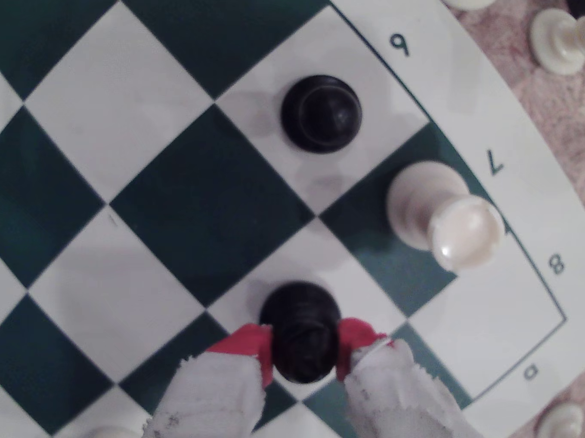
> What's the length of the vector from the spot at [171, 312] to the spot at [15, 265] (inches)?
Measured point to point, the spot at [171, 312] and the spot at [15, 265] are 1.9 inches apart.
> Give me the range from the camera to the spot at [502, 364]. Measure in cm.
In this image, the depth of the spot at [502, 364] is roughly 13.9 centimetres.
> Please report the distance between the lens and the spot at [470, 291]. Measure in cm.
From where the picture was taken, the spot at [470, 291] is about 13.4 centimetres away.
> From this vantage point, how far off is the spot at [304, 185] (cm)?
The camera sees the spot at [304, 185] at a depth of 12.7 centimetres.
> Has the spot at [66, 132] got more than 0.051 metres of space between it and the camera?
yes
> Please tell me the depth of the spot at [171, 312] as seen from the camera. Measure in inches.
From the viewpoint of this photo, the spot at [171, 312] is 5.3 inches away.
